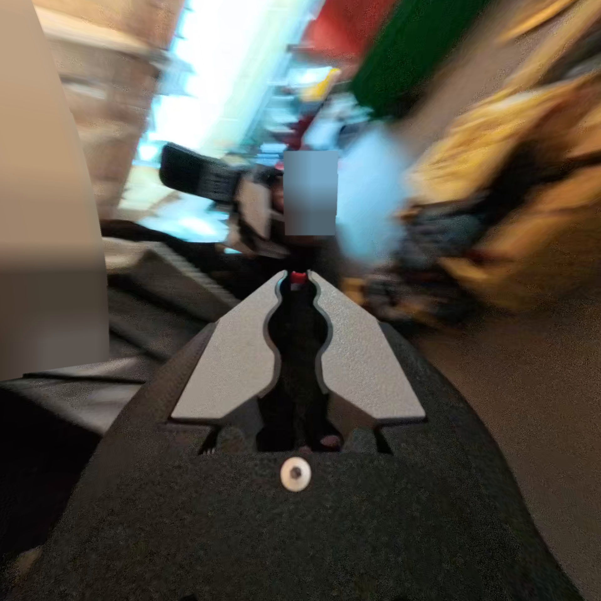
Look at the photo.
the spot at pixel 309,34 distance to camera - 0.966 m
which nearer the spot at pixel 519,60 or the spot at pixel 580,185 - The spot at pixel 580,185
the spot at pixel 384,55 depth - 0.424 m
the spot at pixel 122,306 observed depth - 0.296 m
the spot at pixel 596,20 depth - 0.137 m
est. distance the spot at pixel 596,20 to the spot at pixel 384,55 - 0.388 m
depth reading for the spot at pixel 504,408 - 0.130 m
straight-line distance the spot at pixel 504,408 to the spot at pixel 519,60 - 0.346 m
